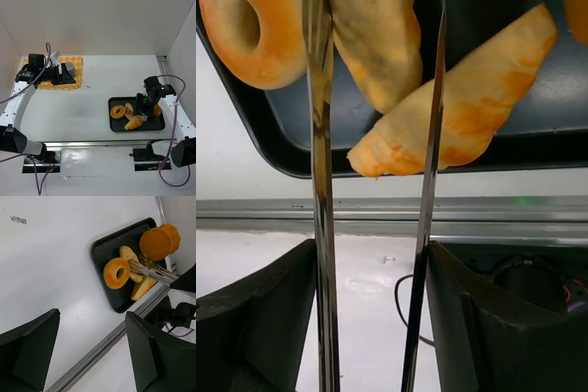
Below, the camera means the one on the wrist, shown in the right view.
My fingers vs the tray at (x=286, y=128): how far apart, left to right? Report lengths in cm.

Left 8.0 cm

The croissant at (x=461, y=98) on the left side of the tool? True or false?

False

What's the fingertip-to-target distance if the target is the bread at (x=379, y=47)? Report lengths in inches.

Approximately 4.5 in

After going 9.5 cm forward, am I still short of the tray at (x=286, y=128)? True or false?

True

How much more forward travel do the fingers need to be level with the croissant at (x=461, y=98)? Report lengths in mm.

Approximately 70 mm

